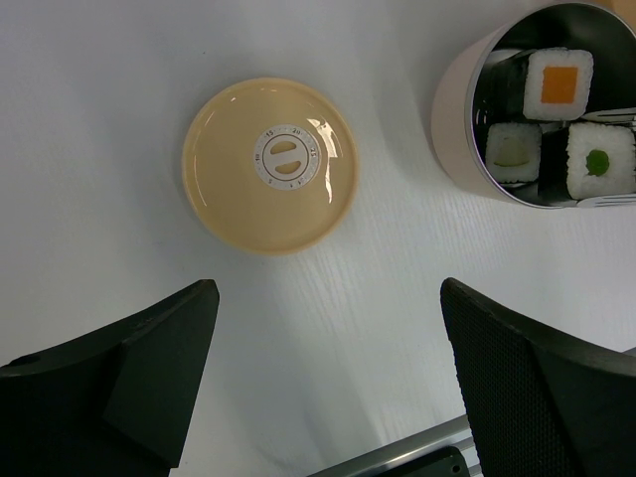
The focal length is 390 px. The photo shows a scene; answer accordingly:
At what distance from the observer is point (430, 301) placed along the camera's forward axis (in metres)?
0.302

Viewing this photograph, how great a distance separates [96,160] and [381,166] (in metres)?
0.190

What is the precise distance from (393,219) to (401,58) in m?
0.111

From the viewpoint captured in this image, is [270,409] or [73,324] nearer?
[73,324]

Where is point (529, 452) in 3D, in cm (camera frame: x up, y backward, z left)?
(-4.6, -8.2, -4.4)

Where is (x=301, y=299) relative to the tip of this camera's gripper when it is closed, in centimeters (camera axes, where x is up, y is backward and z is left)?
(-2.6, -13.8, 1.7)

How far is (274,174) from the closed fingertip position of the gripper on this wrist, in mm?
130

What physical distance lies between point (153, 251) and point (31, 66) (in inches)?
5.26

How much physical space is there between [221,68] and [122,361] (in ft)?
0.706

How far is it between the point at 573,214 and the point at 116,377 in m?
0.333

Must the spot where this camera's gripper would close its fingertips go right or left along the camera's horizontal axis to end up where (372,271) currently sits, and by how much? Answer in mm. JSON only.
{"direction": "right", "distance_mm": 36}

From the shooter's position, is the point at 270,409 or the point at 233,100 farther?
the point at 270,409

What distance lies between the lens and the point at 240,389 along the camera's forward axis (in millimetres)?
295

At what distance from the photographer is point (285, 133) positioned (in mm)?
254

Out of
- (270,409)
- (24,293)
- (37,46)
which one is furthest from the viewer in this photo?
(270,409)

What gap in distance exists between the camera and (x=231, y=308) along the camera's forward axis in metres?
0.281

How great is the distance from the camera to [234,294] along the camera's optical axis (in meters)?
0.280

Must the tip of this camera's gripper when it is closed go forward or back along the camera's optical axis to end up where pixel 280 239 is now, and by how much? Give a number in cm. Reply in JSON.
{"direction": "forward", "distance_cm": 12.0}

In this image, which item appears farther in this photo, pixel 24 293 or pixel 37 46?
pixel 24 293

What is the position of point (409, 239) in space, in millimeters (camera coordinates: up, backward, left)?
(-1, -290, -65)

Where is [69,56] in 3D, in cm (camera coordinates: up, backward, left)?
(11.3, -23.6, 15.6)

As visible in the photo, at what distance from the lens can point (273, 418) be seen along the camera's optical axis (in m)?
0.304

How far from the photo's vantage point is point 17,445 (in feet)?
0.198

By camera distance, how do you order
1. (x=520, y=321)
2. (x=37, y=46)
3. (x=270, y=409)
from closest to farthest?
(x=520, y=321) → (x=37, y=46) → (x=270, y=409)

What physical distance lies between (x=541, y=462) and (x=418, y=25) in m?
0.264

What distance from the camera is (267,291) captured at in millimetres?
283

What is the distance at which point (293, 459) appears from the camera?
314 millimetres
